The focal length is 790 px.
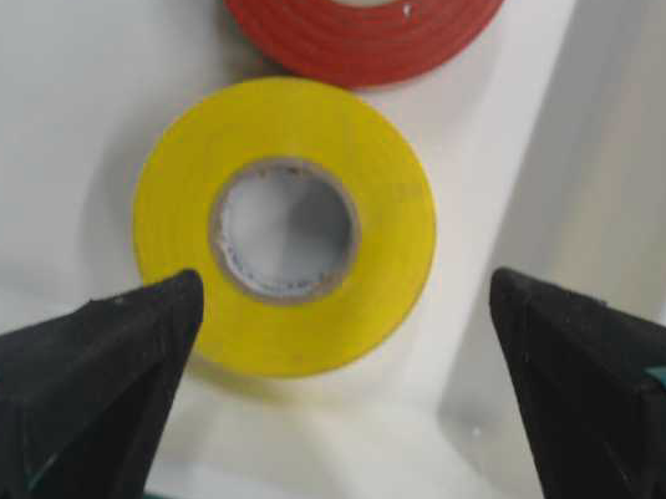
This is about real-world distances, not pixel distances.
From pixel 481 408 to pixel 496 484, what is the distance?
0.083 ft

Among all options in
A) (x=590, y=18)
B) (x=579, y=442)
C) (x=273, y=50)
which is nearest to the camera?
(x=579, y=442)

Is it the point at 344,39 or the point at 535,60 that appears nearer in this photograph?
the point at 344,39

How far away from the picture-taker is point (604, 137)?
21.0 centimetres

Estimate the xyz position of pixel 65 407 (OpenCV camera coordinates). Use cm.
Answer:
(-3.3, 2.0, 9.8)

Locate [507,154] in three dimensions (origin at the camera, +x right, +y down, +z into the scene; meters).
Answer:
(0.047, -0.025, 0.213)

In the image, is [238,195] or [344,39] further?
[238,195]

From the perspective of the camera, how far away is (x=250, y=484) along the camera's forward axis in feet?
0.584

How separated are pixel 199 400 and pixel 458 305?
74 mm

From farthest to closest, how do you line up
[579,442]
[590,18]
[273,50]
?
[590,18] → [273,50] → [579,442]

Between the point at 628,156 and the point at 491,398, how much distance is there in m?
0.074

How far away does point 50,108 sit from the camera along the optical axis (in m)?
0.209

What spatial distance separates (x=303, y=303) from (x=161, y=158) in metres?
0.049

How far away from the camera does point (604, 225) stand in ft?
0.669

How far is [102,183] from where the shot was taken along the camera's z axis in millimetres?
211

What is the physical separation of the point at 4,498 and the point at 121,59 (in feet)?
0.472

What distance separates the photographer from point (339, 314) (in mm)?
195

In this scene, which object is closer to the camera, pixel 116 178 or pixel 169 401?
pixel 169 401

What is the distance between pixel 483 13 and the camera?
0.190m

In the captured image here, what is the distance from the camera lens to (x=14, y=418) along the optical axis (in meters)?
0.090

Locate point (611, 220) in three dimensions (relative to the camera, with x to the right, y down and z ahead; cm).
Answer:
(7.1, -0.7, 20.2)

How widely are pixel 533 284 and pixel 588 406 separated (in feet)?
0.132

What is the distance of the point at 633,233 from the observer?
19.3 cm
